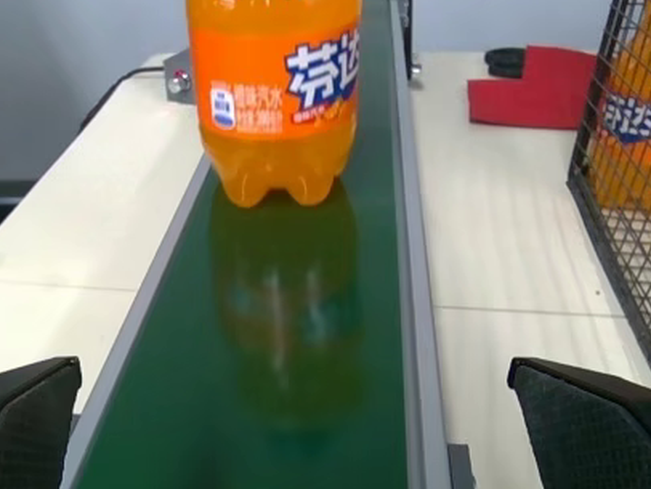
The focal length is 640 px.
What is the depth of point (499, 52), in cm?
54.8
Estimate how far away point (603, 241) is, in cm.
34.1
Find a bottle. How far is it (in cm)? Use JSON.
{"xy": [276, 66], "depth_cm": 21.6}
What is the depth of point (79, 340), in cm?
31.7
